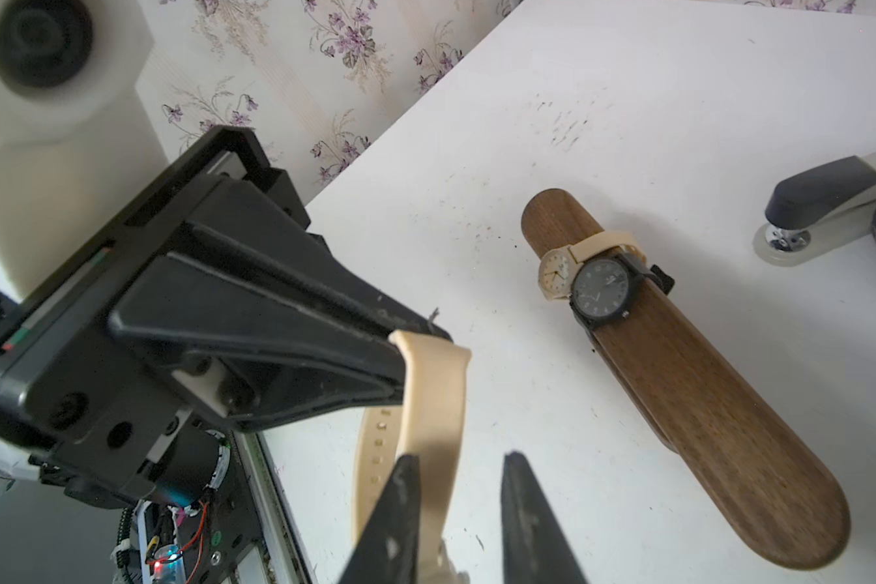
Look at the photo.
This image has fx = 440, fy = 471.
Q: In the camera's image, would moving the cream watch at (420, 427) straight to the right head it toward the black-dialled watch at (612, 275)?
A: Yes.
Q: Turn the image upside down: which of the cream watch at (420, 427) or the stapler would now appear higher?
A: The cream watch.
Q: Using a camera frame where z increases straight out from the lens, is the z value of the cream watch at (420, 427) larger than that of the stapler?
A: No.
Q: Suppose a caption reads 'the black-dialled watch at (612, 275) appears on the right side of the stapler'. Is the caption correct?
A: No.
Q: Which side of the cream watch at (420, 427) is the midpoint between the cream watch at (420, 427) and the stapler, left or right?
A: Right.
